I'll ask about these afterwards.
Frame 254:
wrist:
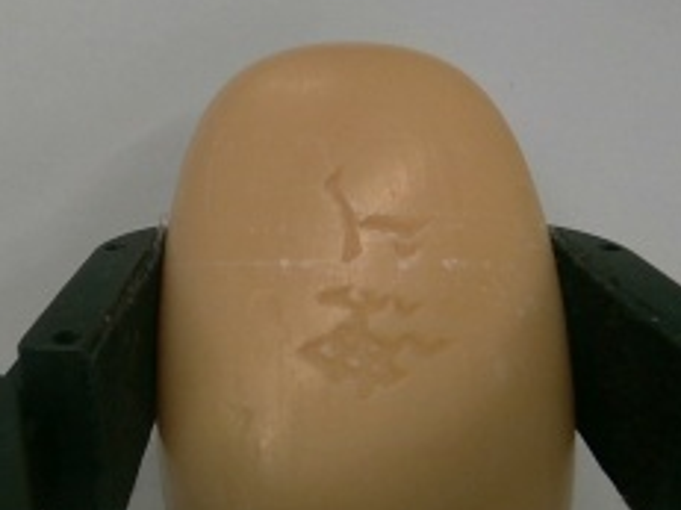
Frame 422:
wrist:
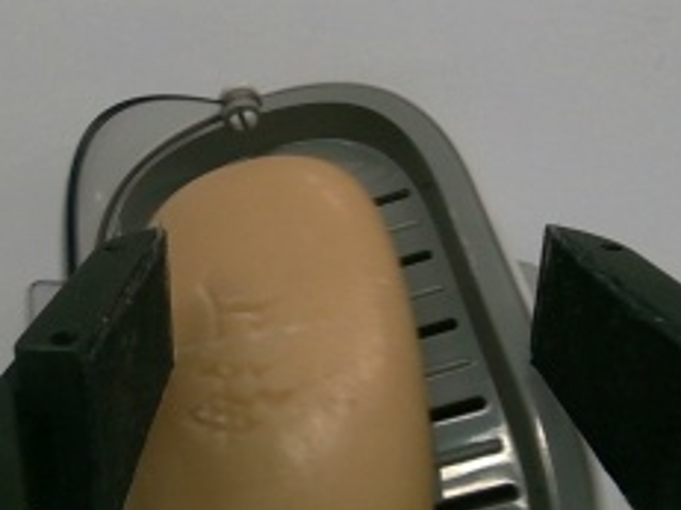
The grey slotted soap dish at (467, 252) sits 13 cm from the camera.
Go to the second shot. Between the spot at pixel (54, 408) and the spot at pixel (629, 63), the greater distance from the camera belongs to the spot at pixel (629, 63).
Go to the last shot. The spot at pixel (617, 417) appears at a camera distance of 8 cm.
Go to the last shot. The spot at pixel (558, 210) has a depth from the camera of 20 cm.
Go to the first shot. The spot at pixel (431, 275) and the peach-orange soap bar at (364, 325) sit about 1 cm from each other.
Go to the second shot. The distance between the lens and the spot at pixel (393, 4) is 24 cm.
